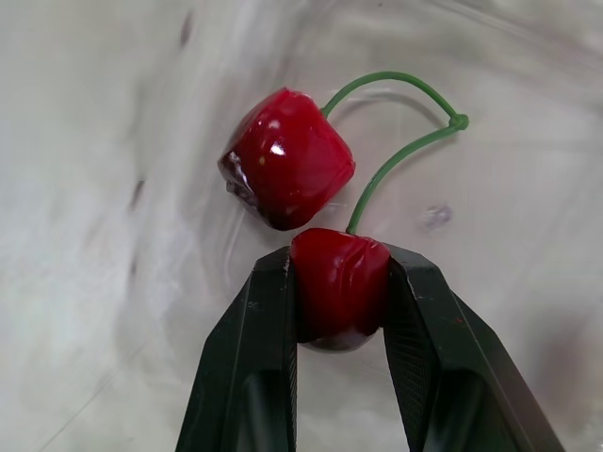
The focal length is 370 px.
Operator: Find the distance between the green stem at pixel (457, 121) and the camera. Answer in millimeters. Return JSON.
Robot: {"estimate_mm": 101}
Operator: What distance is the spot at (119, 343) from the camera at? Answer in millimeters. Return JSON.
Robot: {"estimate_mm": 128}
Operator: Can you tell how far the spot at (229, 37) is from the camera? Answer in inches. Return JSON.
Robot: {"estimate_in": 4}
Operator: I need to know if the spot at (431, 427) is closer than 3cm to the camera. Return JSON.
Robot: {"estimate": false}
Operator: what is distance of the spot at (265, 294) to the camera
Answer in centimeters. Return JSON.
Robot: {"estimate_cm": 7}
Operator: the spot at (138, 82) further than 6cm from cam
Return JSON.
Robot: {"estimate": true}
